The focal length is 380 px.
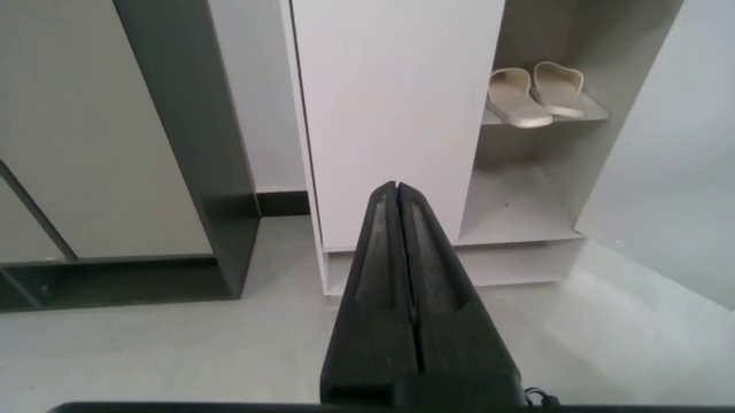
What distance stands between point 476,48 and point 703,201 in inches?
14.32

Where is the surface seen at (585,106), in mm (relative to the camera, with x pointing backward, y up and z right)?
(-571, 164, 336)

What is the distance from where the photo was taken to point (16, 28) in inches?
15.23

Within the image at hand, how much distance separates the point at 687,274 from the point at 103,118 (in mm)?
820

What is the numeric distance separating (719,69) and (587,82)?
0.19 m

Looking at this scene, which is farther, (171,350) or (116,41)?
(171,350)

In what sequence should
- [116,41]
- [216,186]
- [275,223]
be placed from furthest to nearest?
[275,223] > [216,186] > [116,41]

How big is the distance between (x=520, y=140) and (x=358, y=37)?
498mm

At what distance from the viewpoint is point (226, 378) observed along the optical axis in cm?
59.8

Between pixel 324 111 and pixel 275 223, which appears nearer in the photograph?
pixel 324 111

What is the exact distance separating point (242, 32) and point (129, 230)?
14.62 inches

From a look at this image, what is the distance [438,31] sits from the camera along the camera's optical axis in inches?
16.20

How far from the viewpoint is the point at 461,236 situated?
635mm

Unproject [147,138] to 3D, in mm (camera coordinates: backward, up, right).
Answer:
(-475, 95, -282)

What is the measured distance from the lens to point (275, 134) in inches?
29.64

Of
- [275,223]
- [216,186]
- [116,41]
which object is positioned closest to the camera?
[116,41]

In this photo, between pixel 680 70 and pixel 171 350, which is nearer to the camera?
pixel 680 70

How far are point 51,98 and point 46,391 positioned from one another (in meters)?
0.47

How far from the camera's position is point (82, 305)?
67.1 centimetres

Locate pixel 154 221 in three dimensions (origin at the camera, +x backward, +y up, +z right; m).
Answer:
(-0.560, -0.014, -0.322)

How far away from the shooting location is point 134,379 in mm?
599

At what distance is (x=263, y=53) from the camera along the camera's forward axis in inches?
25.68

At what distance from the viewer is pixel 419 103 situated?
464 millimetres
